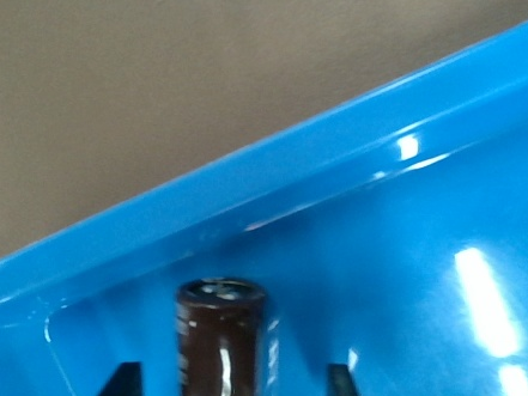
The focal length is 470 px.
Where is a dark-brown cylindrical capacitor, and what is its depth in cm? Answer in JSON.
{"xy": [219, 309], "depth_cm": 13.5}
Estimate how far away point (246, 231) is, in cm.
16.0
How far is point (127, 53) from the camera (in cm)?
16.3
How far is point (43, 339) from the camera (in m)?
0.179
